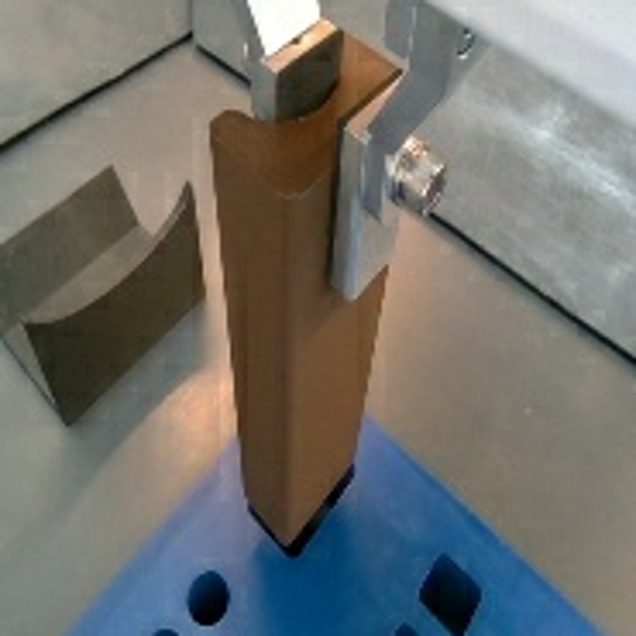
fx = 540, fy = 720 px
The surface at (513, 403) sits fourteen inches from the camera.
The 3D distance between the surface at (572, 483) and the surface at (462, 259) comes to six inches.
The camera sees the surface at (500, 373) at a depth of fifteen inches.
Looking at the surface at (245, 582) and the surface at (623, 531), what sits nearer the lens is the surface at (245, 582).
